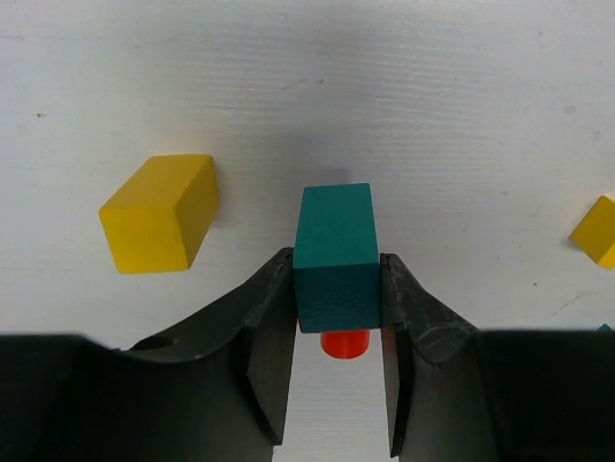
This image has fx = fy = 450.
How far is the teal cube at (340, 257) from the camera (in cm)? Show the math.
Actual size ≈ 2.4 cm
Opposite edges: (292, 261), (377, 255)
Size in pixels = √((377 - 292)² + (261 - 255)²) = 85 px
Distance = focal length · actual size / size in pixels = 450 · 2.4 / 85 = 12.7 cm
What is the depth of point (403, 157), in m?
0.193
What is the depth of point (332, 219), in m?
0.148
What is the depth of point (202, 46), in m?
0.168
